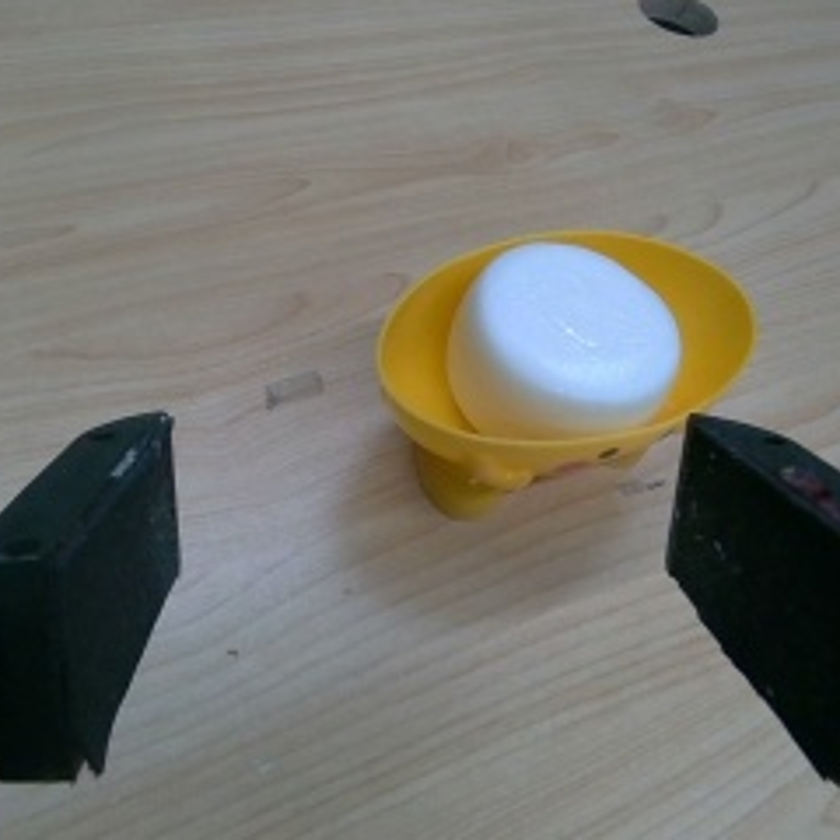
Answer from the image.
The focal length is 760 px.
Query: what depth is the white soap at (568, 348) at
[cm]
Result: Maybe 20.8 centimetres.
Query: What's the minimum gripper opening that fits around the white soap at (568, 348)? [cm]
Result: Something like 6.4 centimetres.
